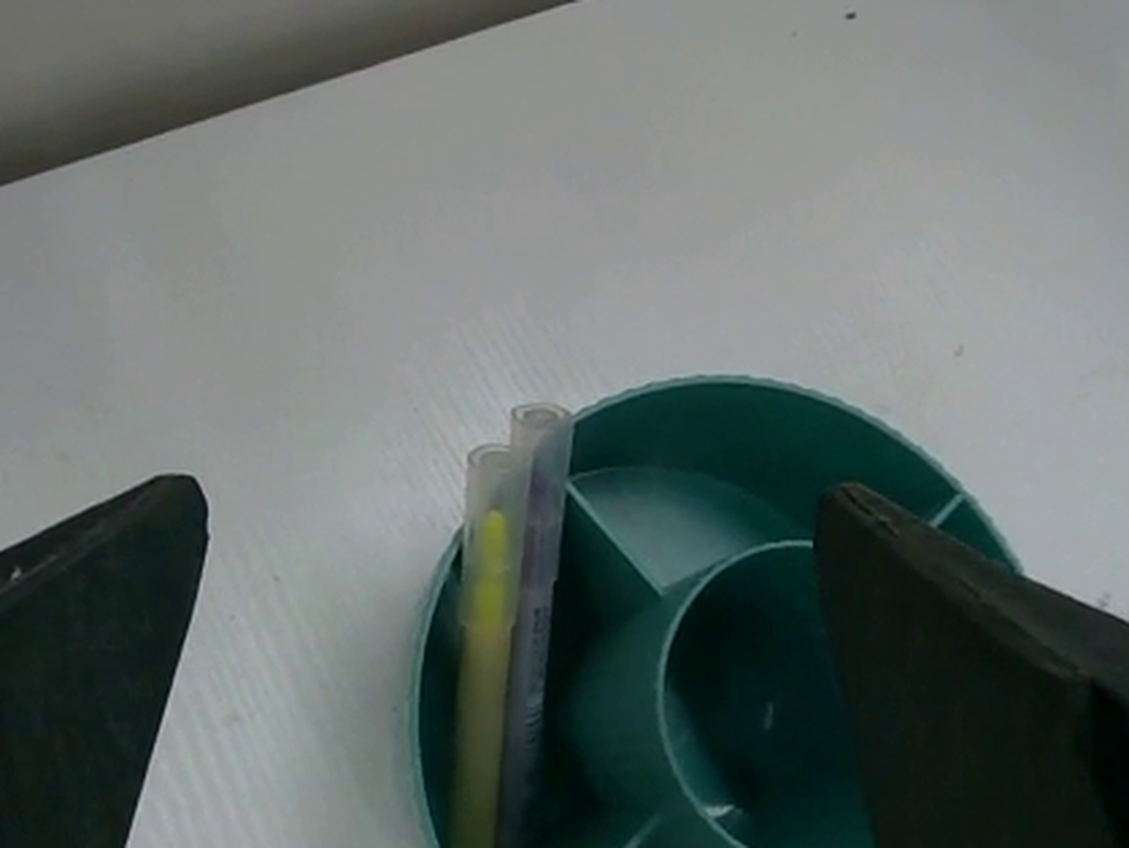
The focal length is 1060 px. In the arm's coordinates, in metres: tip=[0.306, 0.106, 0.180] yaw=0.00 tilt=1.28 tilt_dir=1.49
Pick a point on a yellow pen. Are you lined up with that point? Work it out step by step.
Yellow pen: pixel (479, 663)
Where the gripper would land if lowered vertically: (378, 656)
Offset right in the picture ~ 0.013 m
Offset up in the picture ~ -0.012 m
Picture right, in the arm's axes = (cos(yaw), sin(yaw)) = (cos(0.00), sin(0.00)) = (1.000, 0.000)
Picture up, in the arm's axes = (-sin(yaw), cos(yaw)) = (0.000, 1.000)
Move = offset right * picture right + offset up * picture up = 0.013 * (1.000, 0.000) + (-0.012) * (0.000, 1.000) = (0.013, -0.012) m
New position = tip + move = (0.306, 0.106) + (0.013, -0.012) = (0.319, 0.094) m
Length of the move = sqrt(0.013**2 + (-0.012)**2) = 0.018 m
Lined up (within 0.02 m)? 0.018 < 0.02, so yes
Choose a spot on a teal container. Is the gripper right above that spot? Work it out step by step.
Teal container: pixel (771, 425)
Where the gripper would land if lowered vertically: (378, 656)
Offset right in the picture ~ 0.085 m
Offset up in the picture ~ 0.048 m
Picture right, in the arm's axes = (cos(yaw), sin(yaw)) = (cos(0.00), sin(0.00)) = (1.000, 0.000)
Picture up, in the arm's axes = (-sin(yaw), cos(yaw)) = (0.000, 1.000)
Move = offset right * picture right + offset up * picture up = 0.085 * (1.000, 0.000) + 0.048 * (0.000, 1.000) = (0.085, 0.048) m
New position = tip + move = (0.306, 0.106) + (0.085, 0.048) = (0.391, 0.154) m
Length of the move = sqrt(0.085**2 + 0.048**2) = 0.098 m
Lined up (within 0.02 m)? 0.098 >= 0.02, so no
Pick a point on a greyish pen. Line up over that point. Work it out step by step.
Greyish pen: pixel (533, 608)
Where the gripper would land if lowered vertically: (378, 656)
Offset right in the picture ~ 0.022 m
Offset up in the picture ~ -0.002 m
Picture right, in the arm's axes = (cos(yaw), sin(yaw)) = (cos(0.00), sin(0.00)) = (1.000, 0.000)
Picture up, in the arm's axes = (-sin(yaw), cos(yaw)) = (0.000, 1.000)
Move = offset right * picture right + offset up * picture up = 0.022 * (1.000, 0.000) + (-0.002) * (0.000, 1.000) = (0.022, -0.002) m
New position = tip + move = (0.306, 0.106) + (0.022, -0.002) = (0.328, 0.104) m
Length of the move = sqrt(0.022**2 + (-0.002)**2) = 0.022 m
Lined up already (within 0.02 m)? 0.022 >= 0.02, so no
